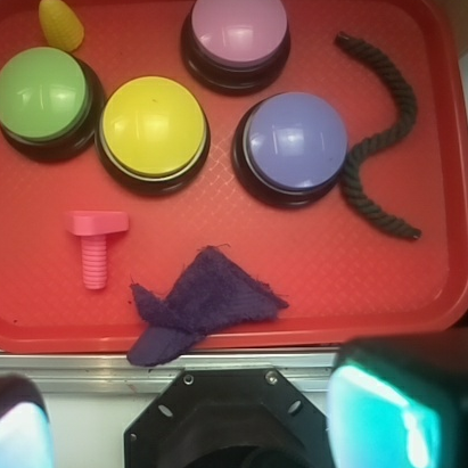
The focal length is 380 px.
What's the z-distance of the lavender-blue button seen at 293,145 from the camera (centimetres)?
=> about 26.7 cm
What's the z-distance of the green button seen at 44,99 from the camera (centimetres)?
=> about 26.8 cm
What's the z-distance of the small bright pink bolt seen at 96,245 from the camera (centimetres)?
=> about 27.8 cm
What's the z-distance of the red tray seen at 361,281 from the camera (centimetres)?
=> about 29.6 cm
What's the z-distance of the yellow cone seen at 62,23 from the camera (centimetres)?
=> about 28.4 cm
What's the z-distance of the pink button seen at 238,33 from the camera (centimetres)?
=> about 27.4 cm
